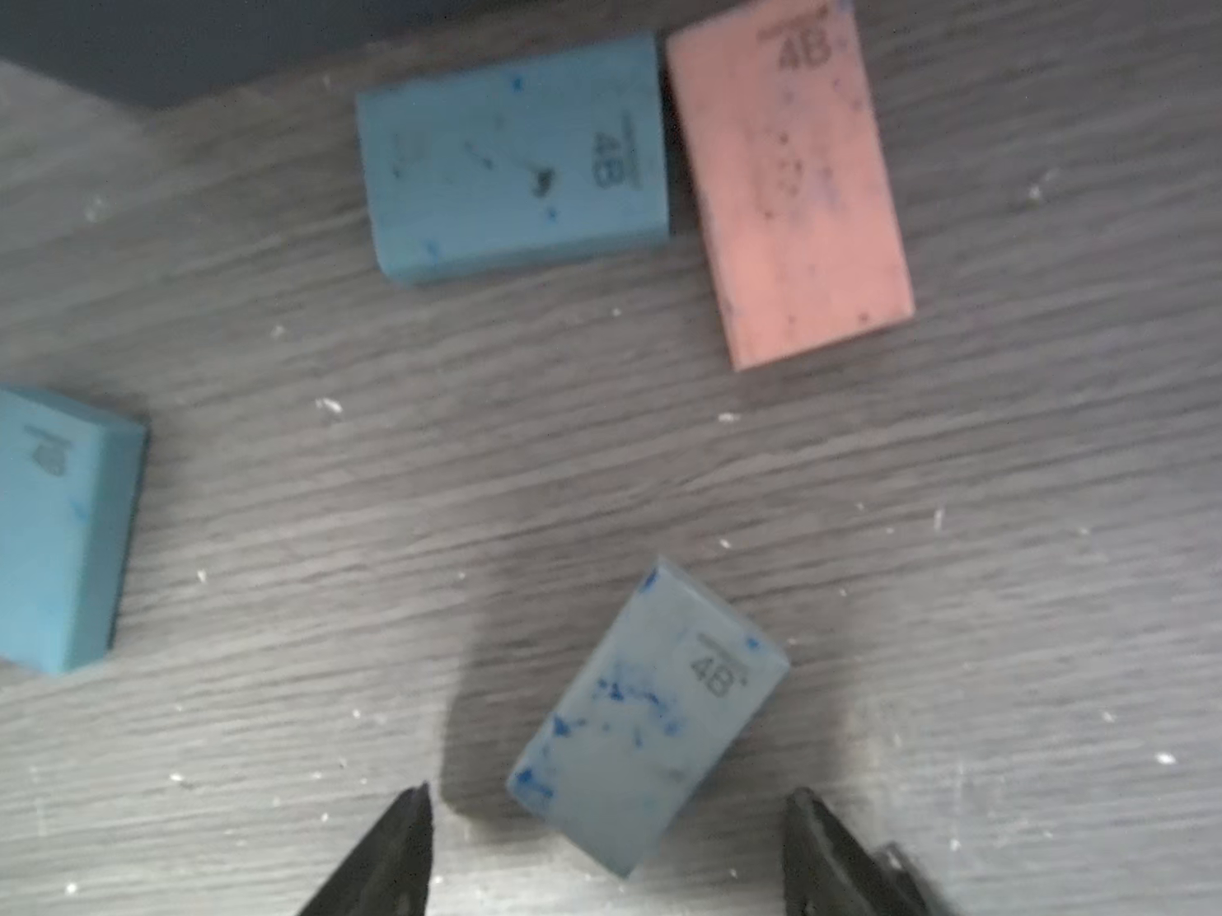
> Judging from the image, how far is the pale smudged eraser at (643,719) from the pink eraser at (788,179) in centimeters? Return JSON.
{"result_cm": 7.6}
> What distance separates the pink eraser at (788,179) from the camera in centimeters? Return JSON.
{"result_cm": 7.5}
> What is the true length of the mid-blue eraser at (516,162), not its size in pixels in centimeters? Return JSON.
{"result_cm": 4.3}
